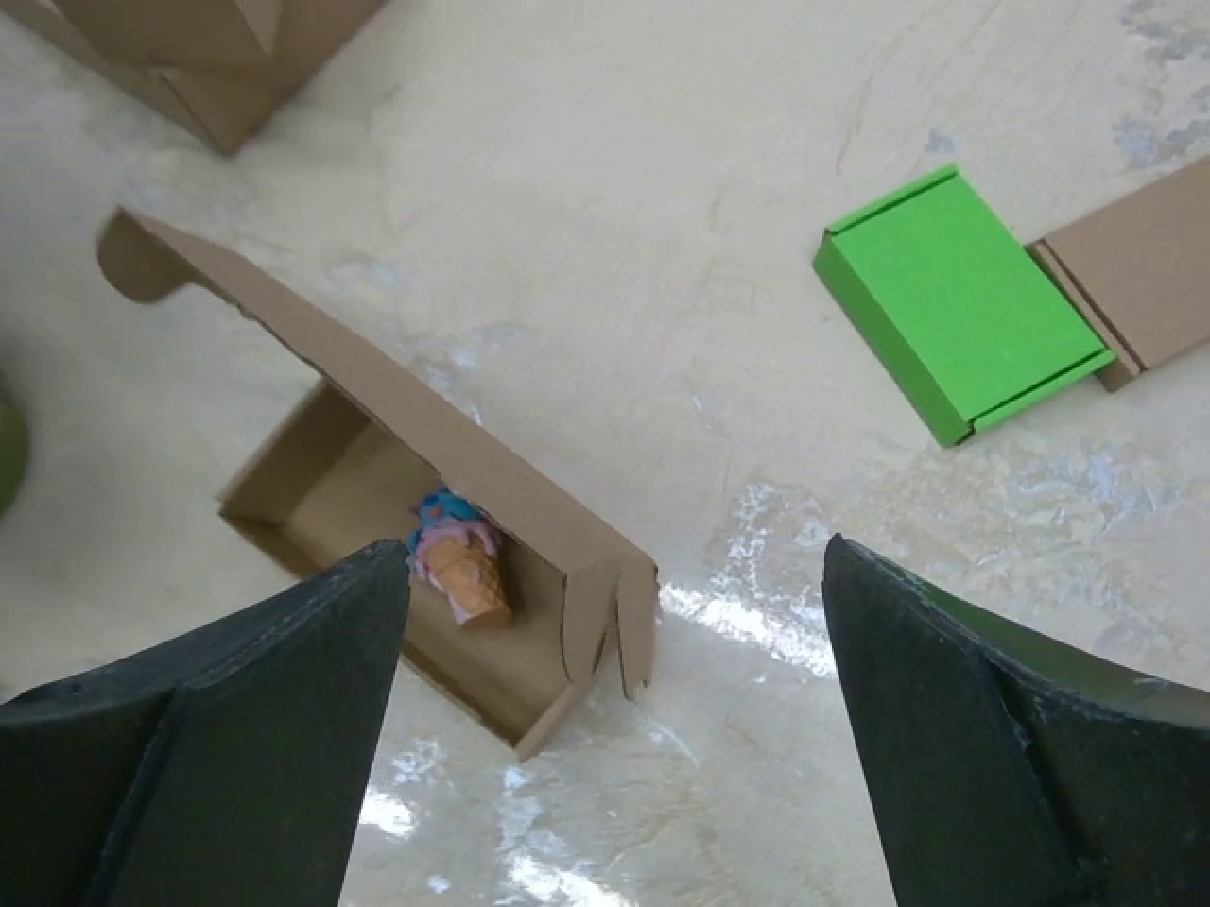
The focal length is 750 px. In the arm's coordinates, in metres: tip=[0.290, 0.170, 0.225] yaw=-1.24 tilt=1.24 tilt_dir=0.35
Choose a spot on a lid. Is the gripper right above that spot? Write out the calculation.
Lid: pixel (379, 378)
Going straight down, the gripper lands at: (652, 663)
Offset right in the image ≈ -0.084 m
Offset up in the image ≈ 0.079 m
Image right, in the arm's axes = (cos(yaw), sin(yaw)) = (cos(-1.24), sin(-1.24)) = (0.325, -0.946)
Image up, in the arm's axes = (-sin(yaw), cos(yaw)) = (0.946, 0.325)
Move = offset right * image right + offset up * image up = -0.084 * (0.325, -0.946) + 0.079 * (0.946, 0.325) = (0.047, 0.105) m
Goal = tip + move = (0.290, 0.170) + (0.047, 0.105) = (0.337, 0.275) m
Distance to move = sqrt(0.047^2 + 0.105^2) = 0.115 m
Lined up (within 0.02 m)? 0.115 >= 0.02, so no
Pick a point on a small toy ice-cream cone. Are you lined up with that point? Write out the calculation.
Small toy ice-cream cone: pixel (466, 564)
Going straight down, the gripper lands at: (652, 663)
Offset right in the image ≈ -0.080 m
Offset up in the image ≈ 0.040 m
Image right, in the arm's axes = (cos(yaw), sin(yaw)) = (cos(-1.24), sin(-1.24)) = (0.325, -0.946)
Image up, in the arm's axes = (-sin(yaw), cos(yaw)) = (0.946, 0.325)
Move = offset right * image right + offset up * image up = -0.080 * (0.325, -0.946) + 0.040 * (0.946, 0.325) = (0.012, 0.089) m
Goal = tip + move = (0.290, 0.170) + (0.012, 0.089) = (0.302, 0.259) m
Distance to move = sqrt(0.012^2 + 0.089^2) = 0.090 m
Lined up (within 0.02 m)? 0.090 >= 0.02, so no
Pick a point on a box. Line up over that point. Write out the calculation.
Box: pixel (322, 471)
Going straight down, the gripper lands at: (652, 663)
Offset right in the image ≈ -0.169 m
Offset up in the image ≈ 0.097 m
Image right, in the arm's axes = (cos(yaw), sin(yaw)) = (cos(-1.24), sin(-1.24)) = (0.325, -0.946)
Image up, in the arm's axes = (-sin(yaw), cos(yaw)) = (0.946, 0.325)
Move = offset right * image right + offset up * image up = -0.169 * (0.325, -0.946) + 0.097 * (0.946, 0.325) = (0.037, 0.191) m
Goal = tip + move = (0.290, 0.170) + (0.037, 0.191) = (0.327, 0.361) m
Distance to move = sqrt(0.037^2 + 0.191^2) = 0.195 m
Lined up already (within 0.02 m)? 0.195 >= 0.02, so no
